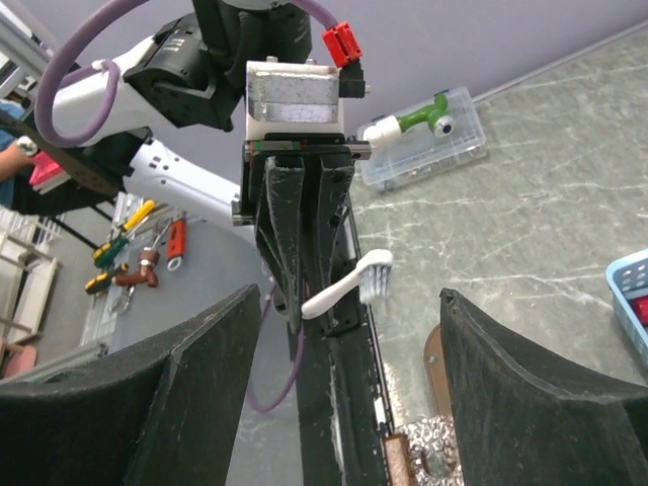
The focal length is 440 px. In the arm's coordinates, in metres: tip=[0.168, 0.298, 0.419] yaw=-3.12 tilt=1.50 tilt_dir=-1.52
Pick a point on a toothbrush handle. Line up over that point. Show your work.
Toothbrush handle: pixel (319, 304)
Going straight down, the gripper lands at: (515, 470)
Offset right in the image ≈ -0.077 m
Offset up in the image ≈ 0.068 m
Image right, in the arm's axes = (cos(yaw), sin(yaw)) = (cos(-3.12), sin(-3.12)) = (-1.000, -0.022)
Image up, in the arm's axes = (-sin(yaw), cos(yaw)) = (0.022, -1.000)
Move = offset right · image right + offset up · image up = -0.077 · (-1.000, -0.022) + 0.068 · (0.022, -1.000) = (0.078, -0.066) m
Goal = tip + move = (0.168, 0.298) + (0.078, -0.066) = (0.246, 0.232) m
Length of the move = √(0.078² + (-0.066)²) = 0.102 m
Lined up already (within 0.02 m)? 0.102 ≥ 0.02, so no
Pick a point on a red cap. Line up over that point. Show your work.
Red cap: pixel (647, 306)
Going straight down, the gripper lands at: (515, 470)
Offset right in the image ≈ 0.166 m
Offset up in the image ≈ 0.140 m
Image right, in the arm's axes = (cos(yaw), sin(yaw)) = (cos(-3.12), sin(-3.12)) = (-1.000, -0.022)
Image up, in the arm's axes = (-sin(yaw), cos(yaw)) = (0.022, -1.000)
Move = offset right · image right + offset up · image up = 0.166 · (-1.000, -0.022) + 0.140 · (0.022, -1.000) = (-0.163, -0.144) m
Goal = tip + move = (0.168, 0.298) + (-0.163, -0.144) = (0.005, 0.154) m
Length of the move = √((-0.163)² + (-0.144)²) = 0.217 m
Lined up already (within 0.02 m)? 0.217 ≥ 0.02, so no
